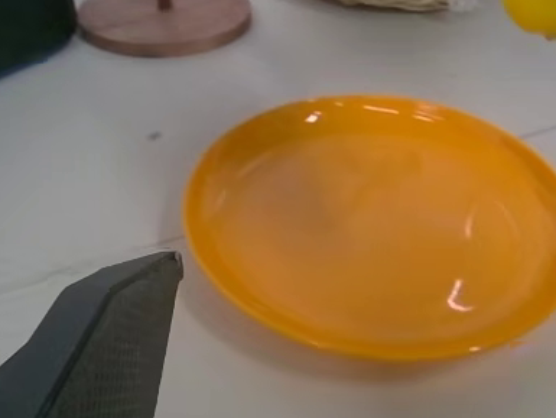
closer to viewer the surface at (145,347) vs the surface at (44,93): The surface at (145,347).
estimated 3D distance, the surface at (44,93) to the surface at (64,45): 66 mm.
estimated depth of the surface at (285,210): 286 mm.
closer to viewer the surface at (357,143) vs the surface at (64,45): The surface at (357,143).
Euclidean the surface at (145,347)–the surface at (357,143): 257 mm.
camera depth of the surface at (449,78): 409 mm.
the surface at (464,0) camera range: 471 mm.
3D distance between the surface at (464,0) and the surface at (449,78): 106 mm.
